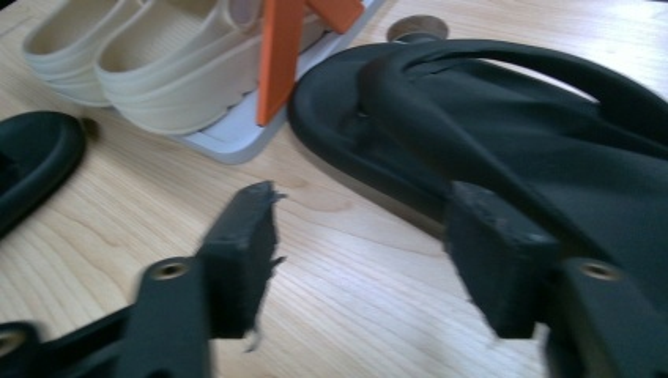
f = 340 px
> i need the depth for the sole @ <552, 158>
Roughly 17.2 centimeters
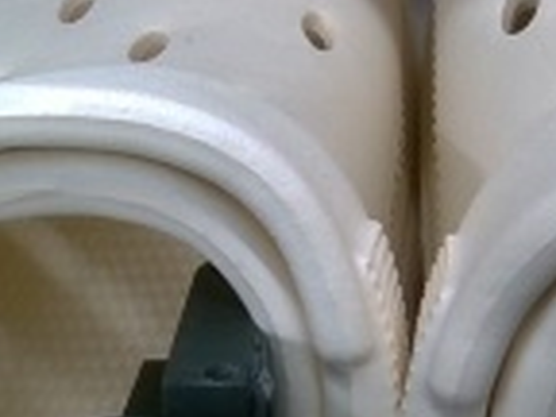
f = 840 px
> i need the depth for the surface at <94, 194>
Roughly 9.0 centimeters
